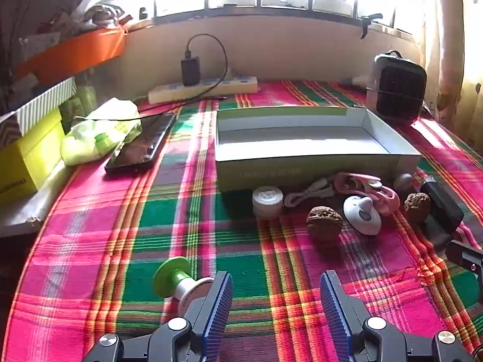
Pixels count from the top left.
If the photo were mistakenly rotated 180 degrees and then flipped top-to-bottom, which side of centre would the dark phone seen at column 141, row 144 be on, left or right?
Right
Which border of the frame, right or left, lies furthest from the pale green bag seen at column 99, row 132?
Right
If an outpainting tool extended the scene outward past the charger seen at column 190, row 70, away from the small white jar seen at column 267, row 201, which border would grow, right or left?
Left
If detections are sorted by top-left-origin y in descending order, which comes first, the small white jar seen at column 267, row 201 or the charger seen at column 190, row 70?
The small white jar
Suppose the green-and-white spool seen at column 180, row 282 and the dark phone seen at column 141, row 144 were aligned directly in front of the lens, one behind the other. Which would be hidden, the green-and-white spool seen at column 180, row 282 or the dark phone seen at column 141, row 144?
The dark phone
